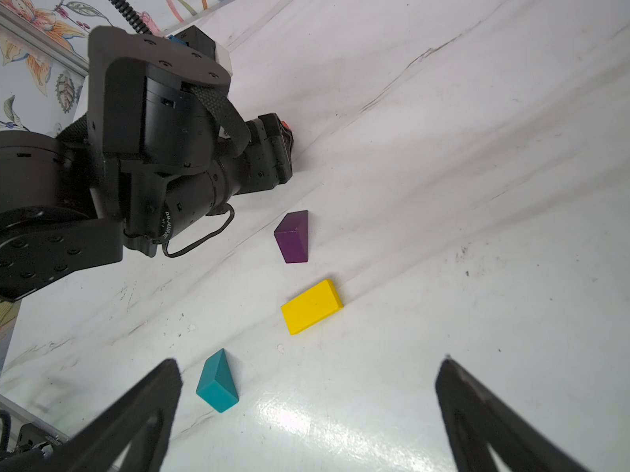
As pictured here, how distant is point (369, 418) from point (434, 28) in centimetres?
38.4

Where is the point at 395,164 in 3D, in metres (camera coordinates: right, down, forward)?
(0.085, -0.072, 0.281)

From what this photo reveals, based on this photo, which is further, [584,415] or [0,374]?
[0,374]

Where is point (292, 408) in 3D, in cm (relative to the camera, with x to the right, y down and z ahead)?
(-2.4, 16.5, 27.8)

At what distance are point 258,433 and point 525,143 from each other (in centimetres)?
37.1

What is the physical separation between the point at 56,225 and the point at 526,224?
0.327 m

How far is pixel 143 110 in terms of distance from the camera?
5.51 inches

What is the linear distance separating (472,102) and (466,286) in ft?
0.552

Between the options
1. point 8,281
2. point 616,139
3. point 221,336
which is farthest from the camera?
point 221,336

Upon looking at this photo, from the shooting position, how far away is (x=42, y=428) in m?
0.435

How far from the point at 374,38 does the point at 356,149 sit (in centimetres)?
14.0

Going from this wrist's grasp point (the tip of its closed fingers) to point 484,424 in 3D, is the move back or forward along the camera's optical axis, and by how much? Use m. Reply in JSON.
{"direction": "back", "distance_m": 0.022}

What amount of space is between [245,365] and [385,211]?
0.748ft

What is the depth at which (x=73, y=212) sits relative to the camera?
0.142 m

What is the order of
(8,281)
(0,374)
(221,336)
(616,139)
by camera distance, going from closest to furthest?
(8,281), (616,139), (221,336), (0,374)

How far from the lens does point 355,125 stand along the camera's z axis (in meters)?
0.309

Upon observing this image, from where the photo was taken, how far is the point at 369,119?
30.3cm

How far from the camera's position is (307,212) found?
31.2 cm

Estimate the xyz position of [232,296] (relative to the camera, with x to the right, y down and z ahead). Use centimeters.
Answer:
(-10.5, 7.1, 33.6)

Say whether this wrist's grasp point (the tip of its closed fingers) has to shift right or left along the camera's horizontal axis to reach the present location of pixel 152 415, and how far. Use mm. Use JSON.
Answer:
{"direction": "left", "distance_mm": 45}

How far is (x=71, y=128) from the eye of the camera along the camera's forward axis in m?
0.175

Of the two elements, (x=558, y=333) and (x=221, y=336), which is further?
(x=221, y=336)

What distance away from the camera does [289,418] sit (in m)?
0.277

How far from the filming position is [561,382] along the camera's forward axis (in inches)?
7.97

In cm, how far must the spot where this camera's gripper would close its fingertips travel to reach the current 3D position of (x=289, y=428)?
22.6

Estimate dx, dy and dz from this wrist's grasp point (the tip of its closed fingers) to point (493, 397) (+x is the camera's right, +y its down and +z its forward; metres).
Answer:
(0.054, -0.004, -0.020)

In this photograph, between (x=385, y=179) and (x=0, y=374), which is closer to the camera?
(x=385, y=179)
